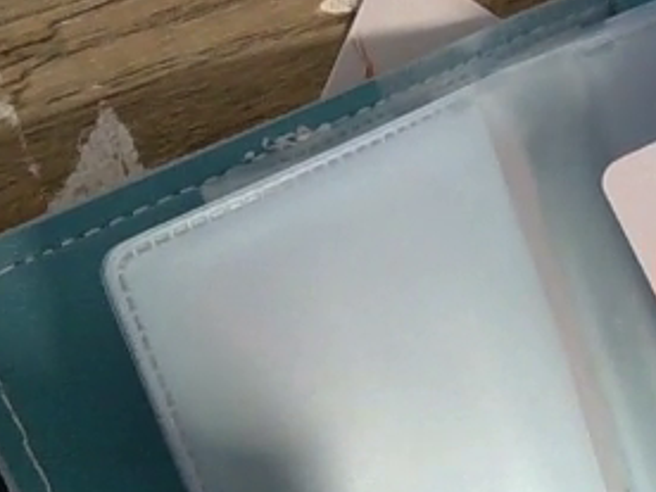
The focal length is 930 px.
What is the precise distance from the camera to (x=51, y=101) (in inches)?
4.21

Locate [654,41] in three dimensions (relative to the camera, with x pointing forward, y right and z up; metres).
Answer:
(0.125, 0.044, 0.027)

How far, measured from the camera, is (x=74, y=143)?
4.27 inches

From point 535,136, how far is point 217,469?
0.185 feet

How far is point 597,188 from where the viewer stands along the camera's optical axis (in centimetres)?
12.1

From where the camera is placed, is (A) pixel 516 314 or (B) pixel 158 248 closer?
(B) pixel 158 248

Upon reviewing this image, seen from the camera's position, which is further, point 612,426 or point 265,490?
point 612,426

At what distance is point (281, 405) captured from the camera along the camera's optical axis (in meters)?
0.10

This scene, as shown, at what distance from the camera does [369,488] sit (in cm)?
10.6

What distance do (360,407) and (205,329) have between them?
21 mm

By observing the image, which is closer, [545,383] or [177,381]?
[177,381]

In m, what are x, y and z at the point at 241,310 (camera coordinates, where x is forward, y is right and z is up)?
(0.098, -0.009, -0.007)

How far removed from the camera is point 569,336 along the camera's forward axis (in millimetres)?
119

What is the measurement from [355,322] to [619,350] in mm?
40

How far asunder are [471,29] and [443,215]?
0.114 ft

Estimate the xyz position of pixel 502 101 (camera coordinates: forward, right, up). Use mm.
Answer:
(115, 21, 18)

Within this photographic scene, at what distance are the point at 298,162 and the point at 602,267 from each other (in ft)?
0.15

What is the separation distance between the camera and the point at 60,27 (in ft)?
0.35

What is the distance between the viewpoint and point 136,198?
99mm

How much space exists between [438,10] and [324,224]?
0.04 metres

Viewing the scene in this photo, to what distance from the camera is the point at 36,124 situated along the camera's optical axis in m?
0.11
